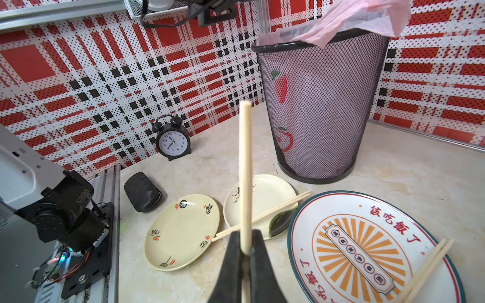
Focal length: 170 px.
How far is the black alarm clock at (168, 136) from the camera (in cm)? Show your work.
Real size: about 10.0 cm
Opposite edges: (155, 142), (186, 130)
Size in the image = sqrt((186 - 155)^2 + (142 - 130)^2) = 33 px
Distance = focal length * real size / size in the image = 170 * 10.0 / 33 = 51.5 cm
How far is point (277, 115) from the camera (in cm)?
34.4
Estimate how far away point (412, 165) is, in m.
0.369
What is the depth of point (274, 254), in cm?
28.5
